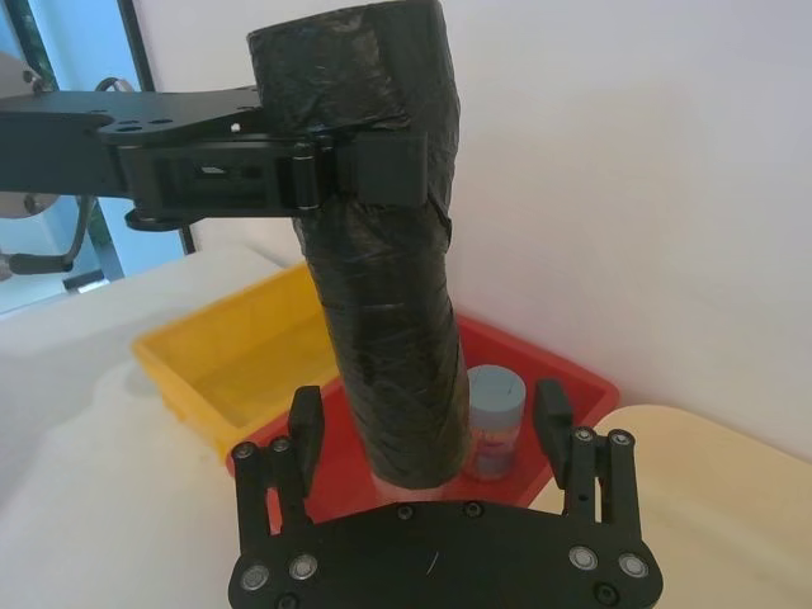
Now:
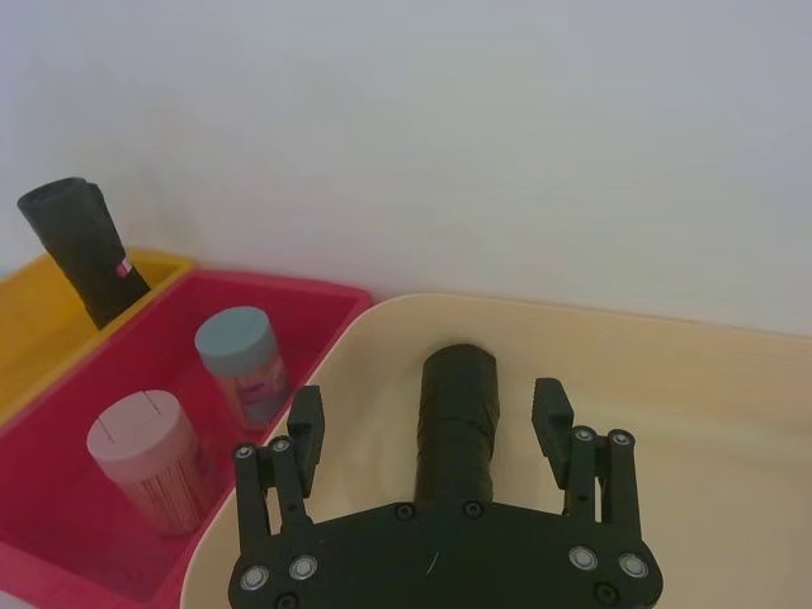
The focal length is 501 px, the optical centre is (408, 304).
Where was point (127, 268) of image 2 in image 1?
hidden
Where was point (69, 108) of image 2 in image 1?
hidden
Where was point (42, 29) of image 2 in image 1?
hidden
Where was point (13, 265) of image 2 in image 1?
[282, 251]
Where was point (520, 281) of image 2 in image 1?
[796, 434]
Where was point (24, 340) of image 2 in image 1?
[288, 322]
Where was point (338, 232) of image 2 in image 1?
[602, 323]
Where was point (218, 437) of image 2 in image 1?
hidden
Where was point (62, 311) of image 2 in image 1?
[318, 306]
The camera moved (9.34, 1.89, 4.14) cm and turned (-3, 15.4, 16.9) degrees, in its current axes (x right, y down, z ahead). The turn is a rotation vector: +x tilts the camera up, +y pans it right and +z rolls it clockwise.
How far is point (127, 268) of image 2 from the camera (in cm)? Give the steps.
Same point in image 1: hidden, so can't triangulate
Depth by eye ≈ 40.2 cm
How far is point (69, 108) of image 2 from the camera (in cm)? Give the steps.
Same point in image 1: hidden, so can't triangulate
Depth by eye ≈ 40.9 cm
